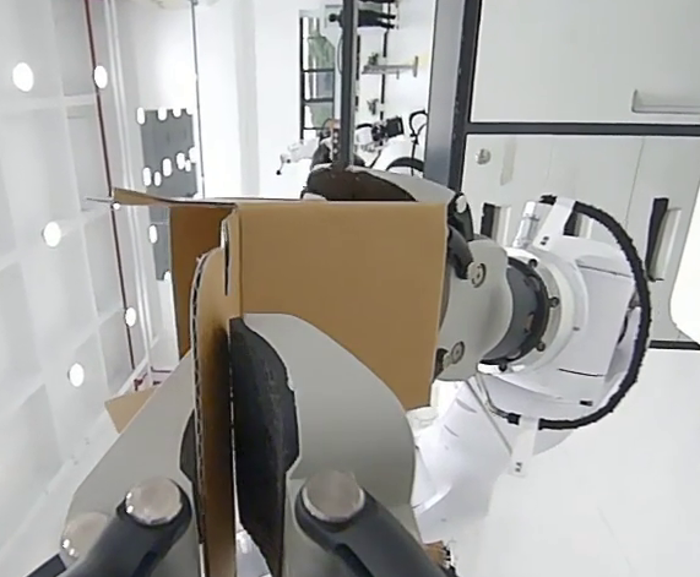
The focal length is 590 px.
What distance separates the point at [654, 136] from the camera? 1012 millimeters
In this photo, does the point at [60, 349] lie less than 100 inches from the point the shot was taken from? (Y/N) N
